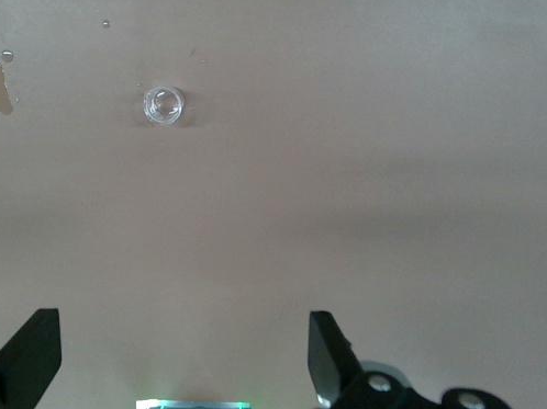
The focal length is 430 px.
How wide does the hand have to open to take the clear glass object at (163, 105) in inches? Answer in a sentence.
A grasp on the clear glass object at (163, 105) requires a jaw opening of about 2.2 inches.
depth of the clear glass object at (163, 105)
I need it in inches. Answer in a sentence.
The camera is separated from the clear glass object at (163, 105) by 23.8 inches.
